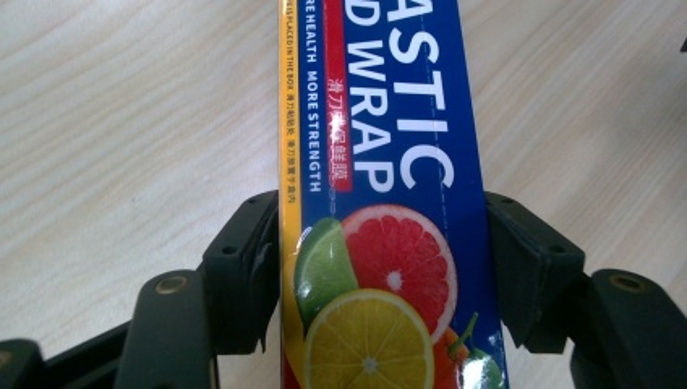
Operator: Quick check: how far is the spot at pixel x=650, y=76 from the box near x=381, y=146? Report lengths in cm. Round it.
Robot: 18 cm
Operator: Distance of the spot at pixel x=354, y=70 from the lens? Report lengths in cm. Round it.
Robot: 9 cm
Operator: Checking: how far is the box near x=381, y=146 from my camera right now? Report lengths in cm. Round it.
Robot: 8 cm
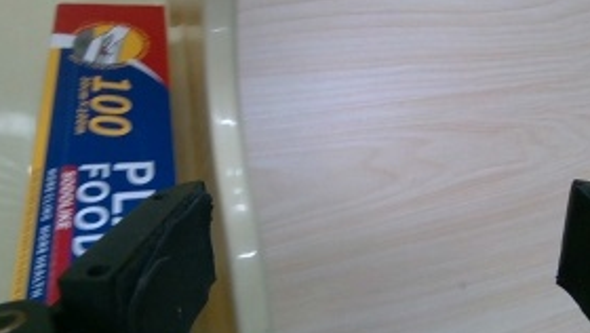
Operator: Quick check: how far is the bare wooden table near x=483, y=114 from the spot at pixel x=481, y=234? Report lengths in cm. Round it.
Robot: 9 cm
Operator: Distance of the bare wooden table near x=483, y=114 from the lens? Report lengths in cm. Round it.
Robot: 34 cm
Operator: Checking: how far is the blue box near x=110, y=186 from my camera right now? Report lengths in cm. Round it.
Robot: 18 cm
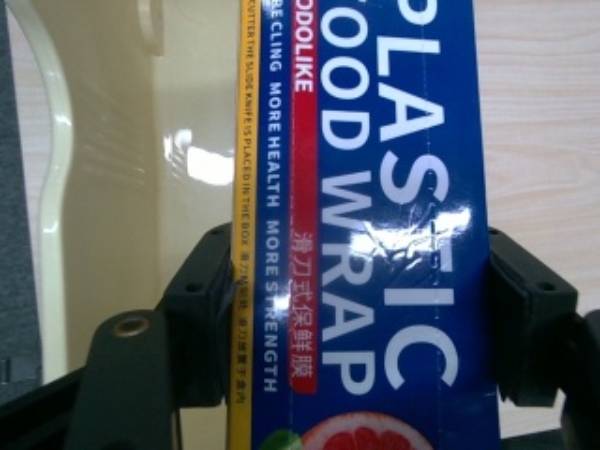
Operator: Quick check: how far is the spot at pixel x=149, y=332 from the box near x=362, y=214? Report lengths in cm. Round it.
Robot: 5 cm
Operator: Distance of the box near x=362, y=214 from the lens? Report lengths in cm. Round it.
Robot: 9 cm
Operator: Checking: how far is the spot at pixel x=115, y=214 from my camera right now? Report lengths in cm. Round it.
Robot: 25 cm
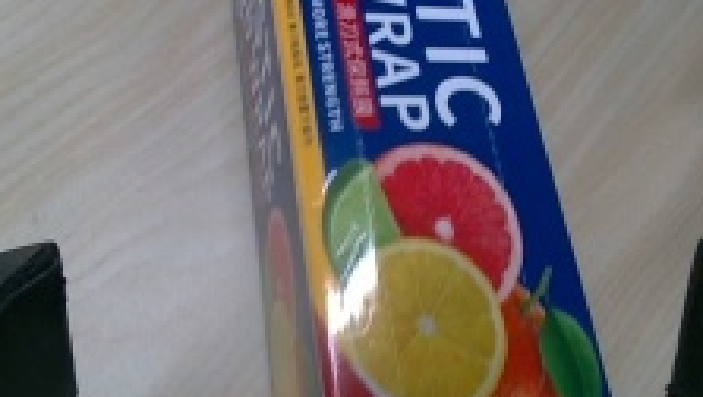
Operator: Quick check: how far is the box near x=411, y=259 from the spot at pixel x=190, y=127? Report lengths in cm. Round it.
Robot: 9 cm
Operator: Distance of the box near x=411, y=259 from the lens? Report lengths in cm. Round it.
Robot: 12 cm
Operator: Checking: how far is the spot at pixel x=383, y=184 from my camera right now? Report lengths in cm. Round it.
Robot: 12 cm
